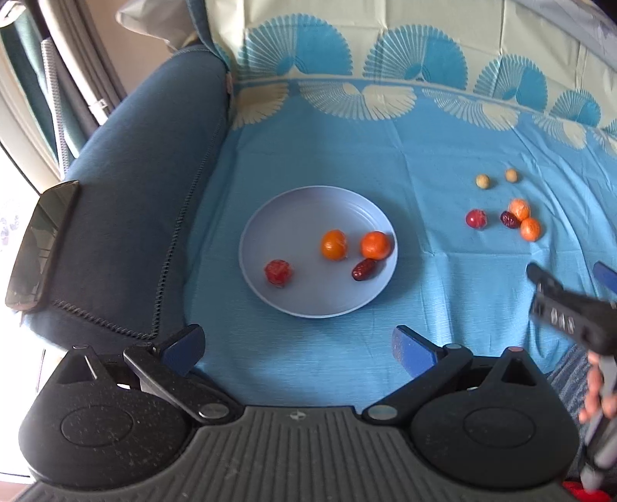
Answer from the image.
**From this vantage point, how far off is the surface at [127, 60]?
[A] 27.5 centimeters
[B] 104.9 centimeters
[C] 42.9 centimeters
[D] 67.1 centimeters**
D

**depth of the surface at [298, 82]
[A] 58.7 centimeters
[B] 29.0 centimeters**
A

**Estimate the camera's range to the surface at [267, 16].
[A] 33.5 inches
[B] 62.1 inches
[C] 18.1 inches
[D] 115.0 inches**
C

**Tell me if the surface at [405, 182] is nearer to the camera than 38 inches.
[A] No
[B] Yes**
B

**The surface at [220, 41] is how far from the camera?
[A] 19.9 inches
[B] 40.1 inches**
A

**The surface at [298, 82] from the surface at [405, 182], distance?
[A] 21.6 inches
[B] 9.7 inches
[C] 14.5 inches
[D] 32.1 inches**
C

